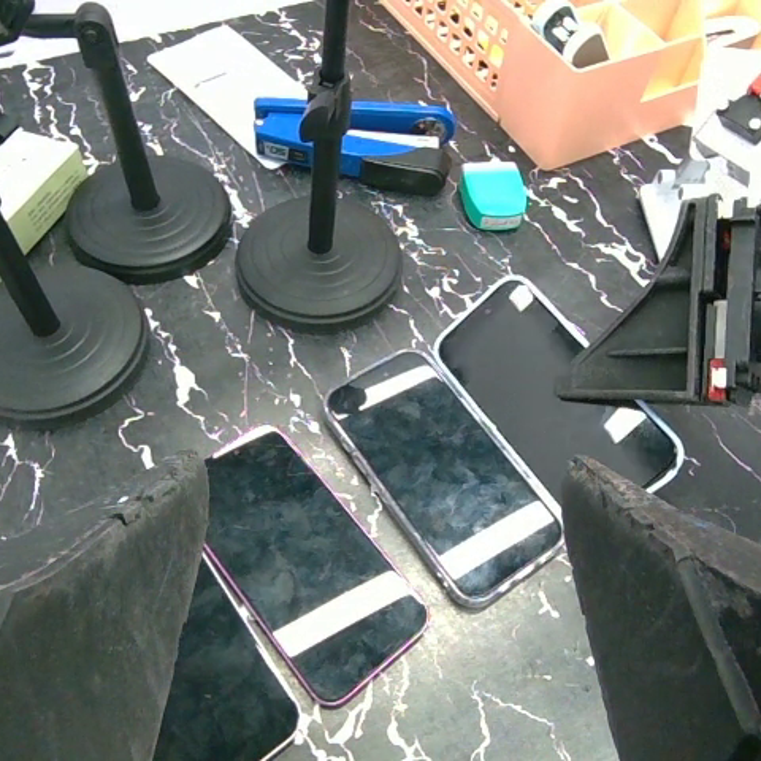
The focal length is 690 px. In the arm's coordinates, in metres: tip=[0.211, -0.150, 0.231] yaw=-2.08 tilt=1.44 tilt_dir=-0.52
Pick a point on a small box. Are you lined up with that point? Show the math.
Small box: at (38, 173)
Where the gripper would land if lowered straight down: (350, 658)
Offset right in the image ≈ -0.218 m
Offset up in the image ≈ 0.293 m
Image right, in the arm's axes = (cos(yaw), sin(yaw)) = (cos(-2.08), sin(-2.08)) = (-0.487, -0.873)
Image up, in the arm's axes = (-sin(yaw), cos(yaw)) = (0.873, -0.487)
Move = offset right × image right + offset up × image up = -0.218 × (-0.487, -0.873) + 0.293 × (0.873, -0.487) = (0.362, 0.048) m
Target = tip + move = (0.211, -0.150) + (0.362, 0.048) = (0.573, -0.102) m
Length of the move = √(0.362² + 0.048²) = 0.365 m
Lined up (within 0.02 m)? 0.365 ≥ 0.02, so no
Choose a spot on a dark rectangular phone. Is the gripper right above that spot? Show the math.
Dark rectangular phone: at (511, 347)
Where the gripper would land if lowered straight down: (350, 658)
Offset right in the image ≈ 0.096 m
Offset up in the image ≈ 0.192 m
Image right, in the arm's axes = (cos(yaw), sin(yaw)) = (cos(-2.08), sin(-2.08)) = (-0.487, -0.873)
Image up, in the arm's axes = (-sin(yaw), cos(yaw)) = (0.873, -0.487)
Move = offset right × image right + offset up × image up = 0.096 × (-0.487, -0.873) + 0.192 × (0.873, -0.487) = (0.121, -0.177) m
Target = tip + move = (0.211, -0.150) + (0.121, -0.177) = (0.332, -0.327) m
Length of the move = √(0.121² + (-0.177)²) = 0.214 m
Lined up (within 0.02 m)? 0.214 ≥ 0.02, so no
